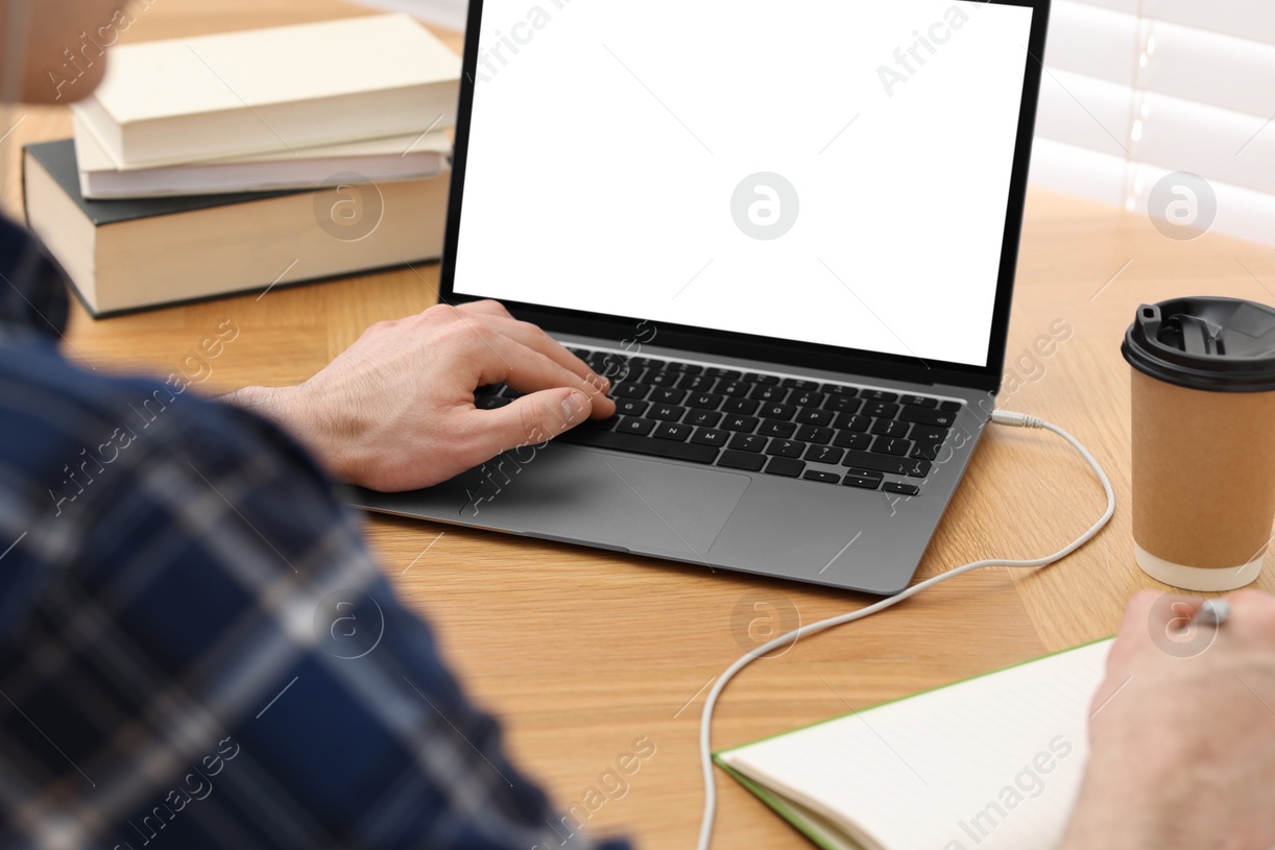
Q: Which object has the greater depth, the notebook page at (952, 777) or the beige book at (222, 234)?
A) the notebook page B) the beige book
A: B
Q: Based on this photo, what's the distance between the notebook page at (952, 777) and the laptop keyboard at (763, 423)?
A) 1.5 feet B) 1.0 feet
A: B
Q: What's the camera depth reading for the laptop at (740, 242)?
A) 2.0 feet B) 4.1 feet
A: B
